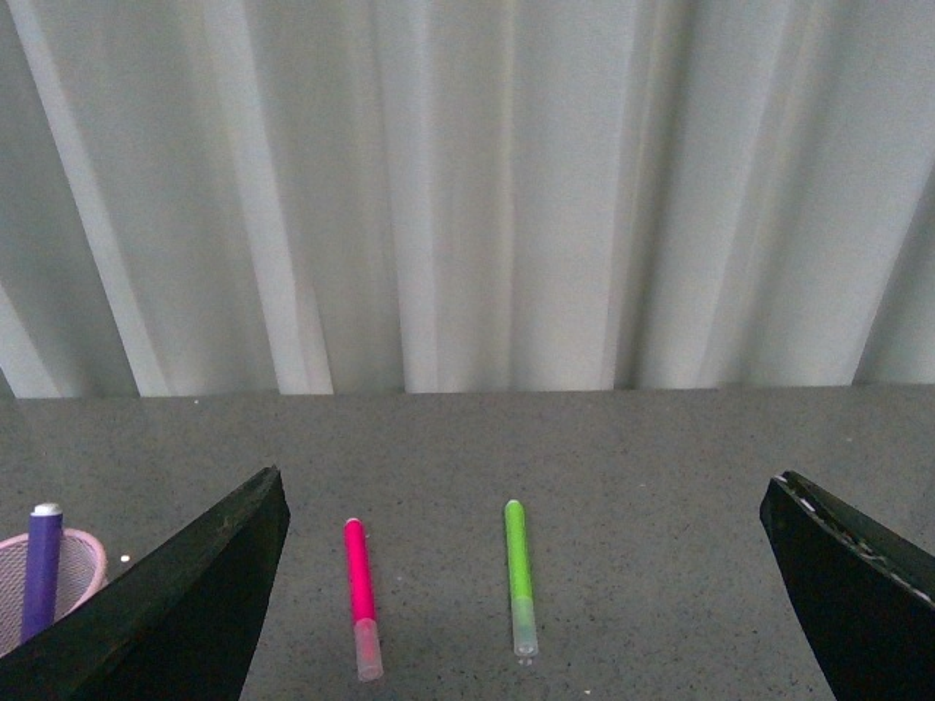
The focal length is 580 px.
Which wording, farther from or closer to, turns 'the pink pen at 355,539 is ___ the lens than the purple pen at 47,514' into a correct statement?

Farther from.

After a horizontal flip of the picture, would the pink pen at 355,539 sit further to the right or left than the purple pen at 47,514?

Left.

Suppose a toy car drives from the purple pen at 47,514 straight to the photo's left side. Does it have to cross the middle of the photo?

No.

